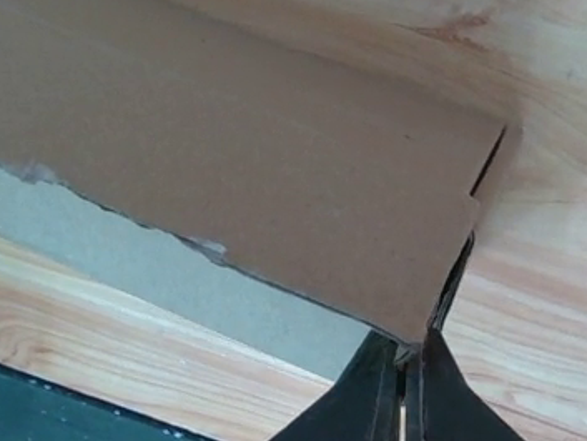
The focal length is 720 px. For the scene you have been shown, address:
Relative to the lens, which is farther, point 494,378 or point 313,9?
point 494,378

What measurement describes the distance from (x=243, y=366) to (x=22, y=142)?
184mm

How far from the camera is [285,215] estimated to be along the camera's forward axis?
13.8 cm

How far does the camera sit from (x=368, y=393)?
0.103 meters

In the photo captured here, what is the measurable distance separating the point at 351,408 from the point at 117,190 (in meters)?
0.063

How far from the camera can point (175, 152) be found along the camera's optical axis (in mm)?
149

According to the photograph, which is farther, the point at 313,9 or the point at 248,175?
the point at 313,9

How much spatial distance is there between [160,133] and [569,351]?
0.171m

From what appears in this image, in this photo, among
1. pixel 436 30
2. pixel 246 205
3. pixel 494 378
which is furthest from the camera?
pixel 494 378

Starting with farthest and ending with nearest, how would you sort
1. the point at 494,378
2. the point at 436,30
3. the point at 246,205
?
the point at 494,378 → the point at 436,30 → the point at 246,205

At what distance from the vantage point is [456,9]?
21.8cm

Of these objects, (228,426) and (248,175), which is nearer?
(248,175)

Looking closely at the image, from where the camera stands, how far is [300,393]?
30.1 cm

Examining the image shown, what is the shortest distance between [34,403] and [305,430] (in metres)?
0.309

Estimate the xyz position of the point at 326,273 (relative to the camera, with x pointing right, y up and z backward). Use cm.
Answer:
(0.6, -1.0, -12.7)

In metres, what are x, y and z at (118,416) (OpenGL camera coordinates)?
(-0.081, -0.093, -0.347)

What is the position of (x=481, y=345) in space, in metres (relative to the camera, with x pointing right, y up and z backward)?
(0.071, -0.047, -0.260)

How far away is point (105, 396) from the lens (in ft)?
1.137

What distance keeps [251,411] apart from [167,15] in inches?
6.62

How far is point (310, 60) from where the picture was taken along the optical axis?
23.8cm

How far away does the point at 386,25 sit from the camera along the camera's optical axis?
0.229 meters

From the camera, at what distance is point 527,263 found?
0.241m
